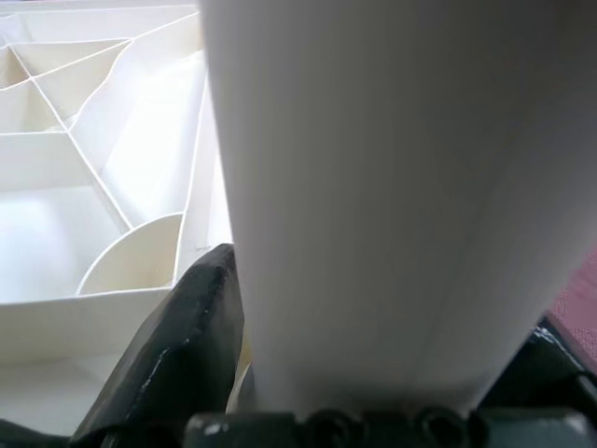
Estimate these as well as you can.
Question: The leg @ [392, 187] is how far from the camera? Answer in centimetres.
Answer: 5.0cm

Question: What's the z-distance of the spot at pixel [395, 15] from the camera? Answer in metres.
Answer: 0.040m

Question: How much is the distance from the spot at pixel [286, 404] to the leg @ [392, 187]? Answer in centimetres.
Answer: 4.4cm

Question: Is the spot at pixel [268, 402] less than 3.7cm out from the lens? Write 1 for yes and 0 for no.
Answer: 0

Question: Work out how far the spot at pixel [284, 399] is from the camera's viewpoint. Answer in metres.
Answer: 0.067m

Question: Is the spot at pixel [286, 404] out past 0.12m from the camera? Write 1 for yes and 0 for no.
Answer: 0

